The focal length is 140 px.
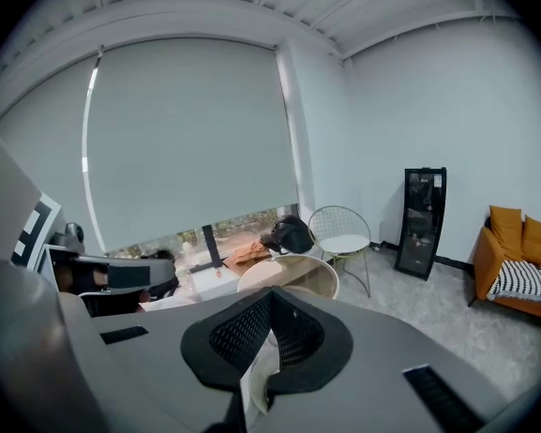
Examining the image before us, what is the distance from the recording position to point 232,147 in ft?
3.38

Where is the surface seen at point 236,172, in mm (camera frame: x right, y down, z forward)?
(-266, -345, 1075)

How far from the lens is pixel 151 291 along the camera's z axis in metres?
0.75

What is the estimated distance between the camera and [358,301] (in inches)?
37.50

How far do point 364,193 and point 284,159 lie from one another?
3.889 feet

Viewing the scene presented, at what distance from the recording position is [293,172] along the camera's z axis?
1334 millimetres

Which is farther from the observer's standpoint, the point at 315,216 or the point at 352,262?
the point at 352,262

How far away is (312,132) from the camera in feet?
3.66

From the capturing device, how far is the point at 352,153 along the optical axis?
4.721 feet

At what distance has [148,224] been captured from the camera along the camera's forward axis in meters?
0.81

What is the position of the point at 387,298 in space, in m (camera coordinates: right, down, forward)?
(1.000, 0.697, 0.878)

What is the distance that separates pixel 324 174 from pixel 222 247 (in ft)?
3.97

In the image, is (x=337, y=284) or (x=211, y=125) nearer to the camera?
(x=337, y=284)

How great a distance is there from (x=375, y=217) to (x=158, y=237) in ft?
7.65

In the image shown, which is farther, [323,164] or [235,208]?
[323,164]

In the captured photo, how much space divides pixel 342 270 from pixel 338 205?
0.71 m

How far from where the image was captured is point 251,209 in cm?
117.7

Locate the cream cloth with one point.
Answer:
(258, 375)
